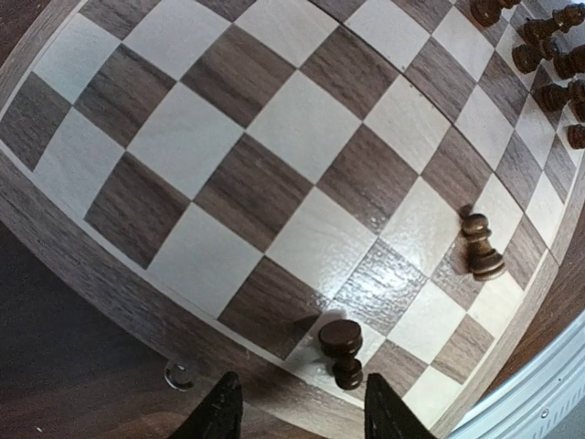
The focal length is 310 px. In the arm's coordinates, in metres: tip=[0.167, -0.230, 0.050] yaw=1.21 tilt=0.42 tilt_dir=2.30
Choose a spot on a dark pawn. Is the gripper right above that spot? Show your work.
Dark pawn: pixel (340, 336)
Going straight down, the gripper lands at: (294, 363)
Error right in the picture ≈ 0.015 m
Error up in the picture ≈ 0.015 m
Picture right, in the arm's axes = (cos(yaw), sin(yaw)) = (cos(1.21), sin(1.21)) = (0.353, 0.936)
Picture up, in the arm's axes = (-sin(yaw), cos(yaw)) = (-0.936, 0.353)
Move = error right × picture right + error up × picture up = 0.015 × (0.353, 0.936) + 0.015 × (-0.936, 0.353) = (-0.009, 0.019) m
Target = tip + move = (0.167, -0.230) + (-0.009, 0.019) = (0.158, -0.211) m
Length of the move = √((-0.009)² + 0.019²) = 0.021 m
Lined up (within 0.02 m)? 0.021 ≥ 0.02, so no
